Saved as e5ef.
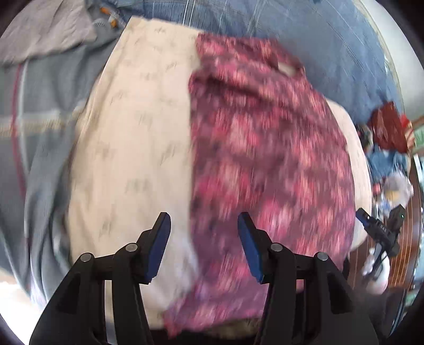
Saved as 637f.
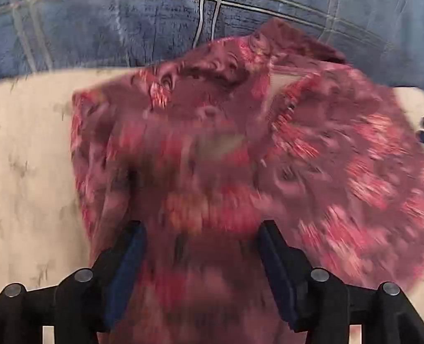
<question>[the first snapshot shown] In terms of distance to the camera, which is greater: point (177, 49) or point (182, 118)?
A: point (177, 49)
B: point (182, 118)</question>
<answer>A</answer>
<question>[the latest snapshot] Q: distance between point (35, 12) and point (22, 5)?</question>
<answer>16 mm</answer>
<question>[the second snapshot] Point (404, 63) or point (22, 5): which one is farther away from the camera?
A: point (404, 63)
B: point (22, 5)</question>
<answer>A</answer>
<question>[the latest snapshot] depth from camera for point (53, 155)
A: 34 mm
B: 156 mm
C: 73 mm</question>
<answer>B</answer>
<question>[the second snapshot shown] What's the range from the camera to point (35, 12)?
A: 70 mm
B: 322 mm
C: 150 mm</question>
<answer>C</answer>
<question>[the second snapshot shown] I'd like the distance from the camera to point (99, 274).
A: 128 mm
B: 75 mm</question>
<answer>B</answer>
